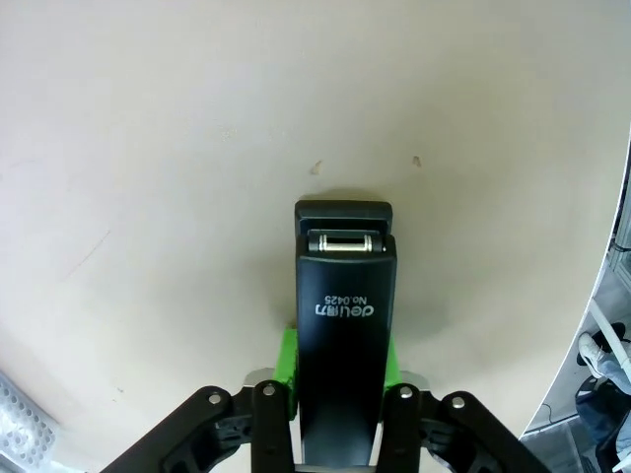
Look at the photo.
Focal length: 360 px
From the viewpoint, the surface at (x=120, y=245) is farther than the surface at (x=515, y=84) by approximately 2.1in.
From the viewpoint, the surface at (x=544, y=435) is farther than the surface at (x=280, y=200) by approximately 58.8in.
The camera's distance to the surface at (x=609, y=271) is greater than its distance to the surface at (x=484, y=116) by 33.3in.
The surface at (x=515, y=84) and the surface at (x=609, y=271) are 51.6in apart.
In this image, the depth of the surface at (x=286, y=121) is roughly 4.3in.
